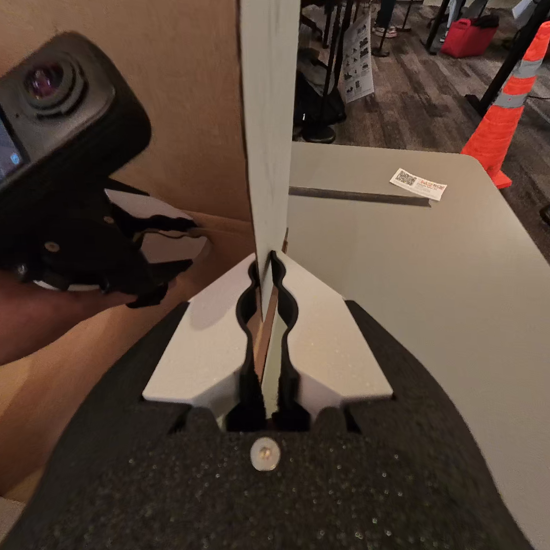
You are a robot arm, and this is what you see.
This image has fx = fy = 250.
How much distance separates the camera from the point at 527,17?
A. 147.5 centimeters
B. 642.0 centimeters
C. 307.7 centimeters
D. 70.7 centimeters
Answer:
C
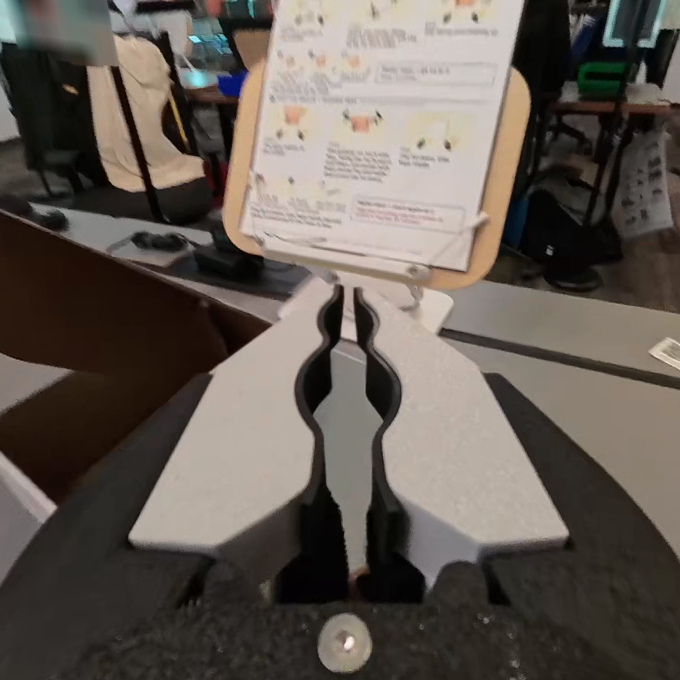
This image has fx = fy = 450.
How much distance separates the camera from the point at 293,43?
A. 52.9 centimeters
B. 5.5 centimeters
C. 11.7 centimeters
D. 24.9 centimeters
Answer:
A
